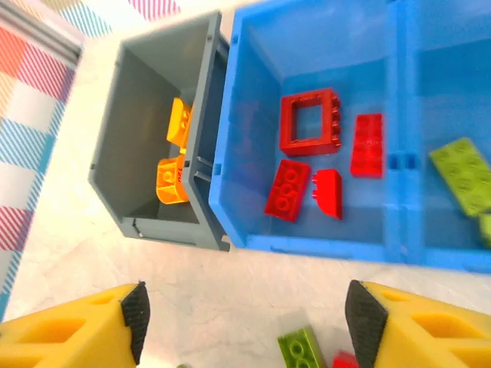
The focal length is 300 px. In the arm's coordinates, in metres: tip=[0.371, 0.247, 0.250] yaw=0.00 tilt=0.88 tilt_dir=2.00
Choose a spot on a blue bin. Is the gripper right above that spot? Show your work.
Blue bin: at (238, 153)
Spot straight below the gripper: (354, 287)
Error right in the image: about -0.080 m
Error up in the image: about 0.124 m
Image right, in the arm's axes = (cos(yaw), sin(yaw)) = (cos(0.00), sin(0.00)) = (1.000, 0.000)
Image up, in the arm's axes = (-sin(yaw), cos(yaw)) = (0.000, 1.000)
Move = error right * image right + error up * image up = -0.080 * (1.000, 0.000) + 0.124 * (0.000, 1.000) = (-0.080, 0.124) m
Goal = tip + move = (0.371, 0.247) + (-0.080, 0.124) = (0.291, 0.371) m
Distance to move = sqrt((-0.080)^2 + 0.124^2) = 0.148 m
Lined up (within 0.02 m)? 0.148 >= 0.02, so no
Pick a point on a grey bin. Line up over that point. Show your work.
Grey bin: at (146, 85)
Spot straight below the gripper: (354, 287)
Error right in the image: about -0.232 m
Error up in the image: about 0.265 m
Image right, in the arm's axes = (cos(yaw), sin(yaw)) = (cos(0.00), sin(0.00)) = (1.000, 0.000)
Image up, in the arm's axes = (-sin(yaw), cos(yaw)) = (0.000, 1.000)
Move = error right * image right + error up * image up = -0.232 * (1.000, 0.000) + 0.265 * (0.000, 1.000) = (-0.232, 0.265) m
Goal = tip + move = (0.371, 0.247) + (-0.232, 0.265) = (0.139, 0.512) m
Distance to move = sqrt((-0.232)^2 + 0.265^2) = 0.352 m
Lined up before moving (within 0.02 m)? 0.352 >= 0.02, so no
